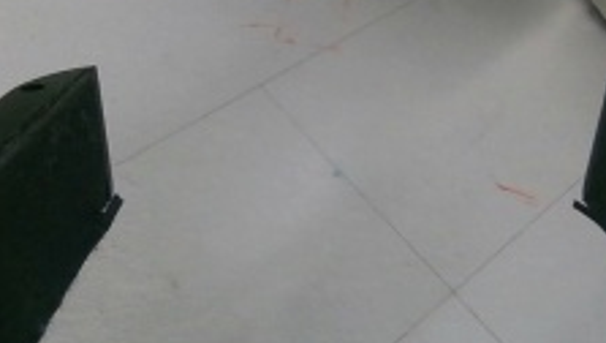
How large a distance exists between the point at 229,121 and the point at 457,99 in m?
0.080

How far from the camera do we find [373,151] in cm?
19.3

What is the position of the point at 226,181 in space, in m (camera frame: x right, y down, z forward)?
(-0.023, 0.003, 0.183)

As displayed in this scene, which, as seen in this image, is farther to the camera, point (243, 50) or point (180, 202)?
point (243, 50)

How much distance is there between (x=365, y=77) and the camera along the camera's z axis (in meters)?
0.209

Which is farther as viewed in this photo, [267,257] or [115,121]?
[115,121]

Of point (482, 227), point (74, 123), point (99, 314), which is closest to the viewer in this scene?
point (74, 123)

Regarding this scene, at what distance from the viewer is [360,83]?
0.683 ft

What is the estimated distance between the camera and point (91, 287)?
0.162m

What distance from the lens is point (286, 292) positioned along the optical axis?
0.544 feet

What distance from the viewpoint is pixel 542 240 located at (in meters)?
0.180

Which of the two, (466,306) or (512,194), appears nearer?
(466,306)

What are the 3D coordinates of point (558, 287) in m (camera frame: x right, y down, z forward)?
(0.075, 0.034, 0.173)

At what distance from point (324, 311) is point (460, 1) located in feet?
0.457

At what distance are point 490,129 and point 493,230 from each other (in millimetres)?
39

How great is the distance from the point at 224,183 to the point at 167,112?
33 mm

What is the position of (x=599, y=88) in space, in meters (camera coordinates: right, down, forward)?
(0.109, -0.031, 0.215)

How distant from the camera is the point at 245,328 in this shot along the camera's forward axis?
160 mm

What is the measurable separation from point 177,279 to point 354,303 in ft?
0.163

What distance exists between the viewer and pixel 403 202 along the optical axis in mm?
184

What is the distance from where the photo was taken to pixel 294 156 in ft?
0.623

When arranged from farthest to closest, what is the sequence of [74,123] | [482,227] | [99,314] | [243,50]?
1. [243,50]
2. [482,227]
3. [99,314]
4. [74,123]

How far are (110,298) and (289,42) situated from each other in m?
0.109
